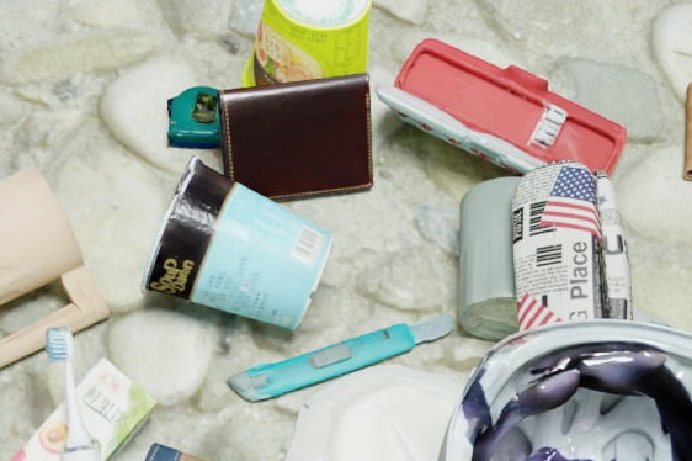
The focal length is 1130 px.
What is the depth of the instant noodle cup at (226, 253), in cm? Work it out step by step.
Endpoints: (161, 221), (320, 279)
Physical size ≈ 12.5 cm
Size in the image = √((320 − 161)² + (279 − 221)²) = 169 px
Distance = focal length × physical size / size in the image = 1130 × 12.5 / 169 = 83.6 cm
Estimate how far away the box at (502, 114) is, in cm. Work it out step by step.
Endpoints: (400, 68), (615, 165)
Physical size ≈ 19.6 cm
Size in the image = √((615 − 400)² + (165 − 68)²) = 236 px
Distance = focal length × physical size / size in the image = 1130 × 19.6 / 236 = 93.8 cm
